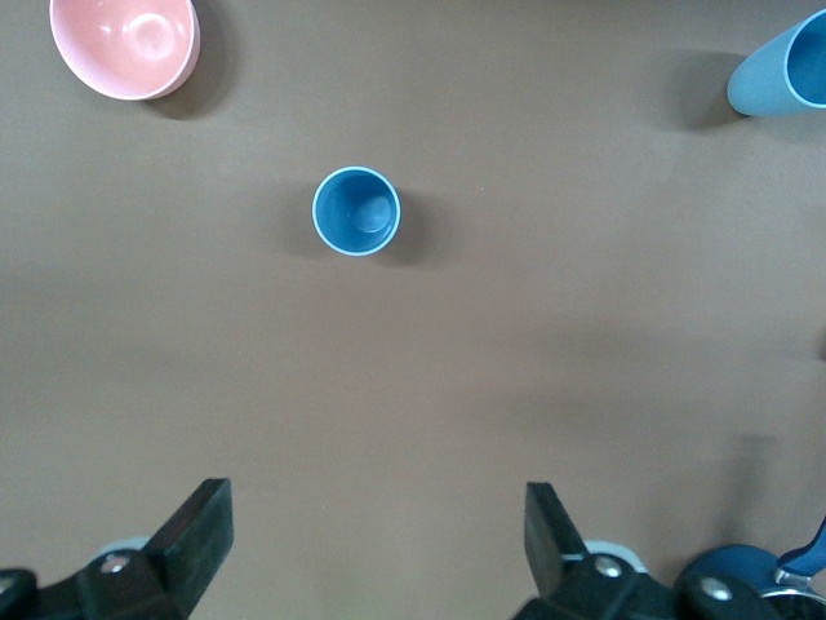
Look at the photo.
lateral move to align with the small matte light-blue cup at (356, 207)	5.0 centimetres left
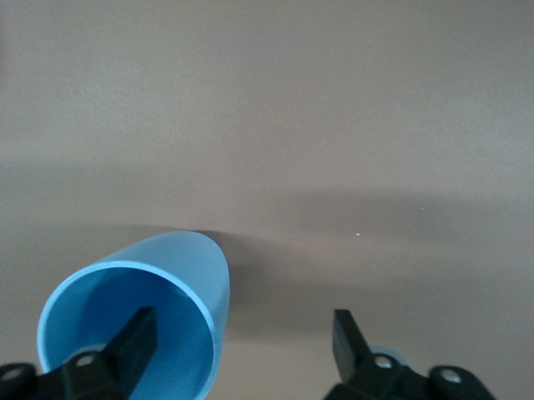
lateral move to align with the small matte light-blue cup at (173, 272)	3.0 centimetres left
